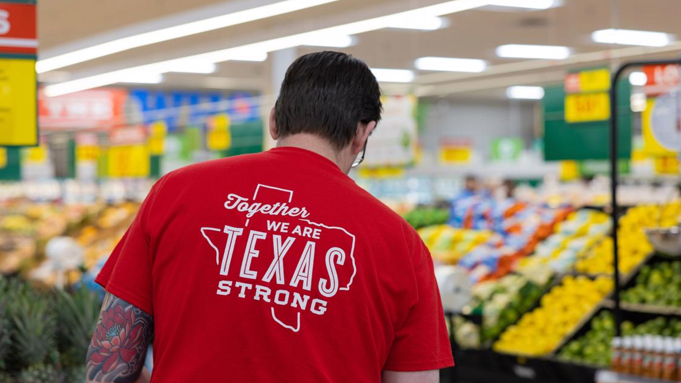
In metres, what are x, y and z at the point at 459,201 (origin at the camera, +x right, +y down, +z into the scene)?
(1.14, 0.10, 7.72)

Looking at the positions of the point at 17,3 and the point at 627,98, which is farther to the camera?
the point at 627,98

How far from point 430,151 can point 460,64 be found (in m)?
9.10

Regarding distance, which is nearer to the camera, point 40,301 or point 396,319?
point 396,319

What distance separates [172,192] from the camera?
144 centimetres

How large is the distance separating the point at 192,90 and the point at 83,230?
13154 mm

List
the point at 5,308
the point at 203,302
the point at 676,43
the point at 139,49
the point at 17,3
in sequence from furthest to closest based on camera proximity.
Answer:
1. the point at 139,49
2. the point at 676,43
3. the point at 17,3
4. the point at 5,308
5. the point at 203,302

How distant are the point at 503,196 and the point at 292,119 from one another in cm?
1283

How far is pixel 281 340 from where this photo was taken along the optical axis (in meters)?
1.36

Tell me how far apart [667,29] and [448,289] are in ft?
25.4

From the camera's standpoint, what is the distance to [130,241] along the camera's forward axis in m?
1.46

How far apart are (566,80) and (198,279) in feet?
21.7

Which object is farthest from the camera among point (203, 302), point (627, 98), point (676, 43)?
point (627, 98)

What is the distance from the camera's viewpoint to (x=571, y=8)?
9.81 meters

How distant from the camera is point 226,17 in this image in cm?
468

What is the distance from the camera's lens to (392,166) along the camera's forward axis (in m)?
7.32

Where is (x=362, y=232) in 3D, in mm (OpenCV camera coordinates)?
(38, 72, 1415)

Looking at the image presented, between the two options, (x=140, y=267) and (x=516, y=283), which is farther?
(x=516, y=283)

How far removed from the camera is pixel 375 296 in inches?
55.9

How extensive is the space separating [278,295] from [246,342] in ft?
0.32

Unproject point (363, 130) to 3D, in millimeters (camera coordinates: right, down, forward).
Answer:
(44, -117, 1541)

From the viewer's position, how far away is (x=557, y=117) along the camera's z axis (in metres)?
7.61

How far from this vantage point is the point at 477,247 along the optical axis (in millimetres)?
6602
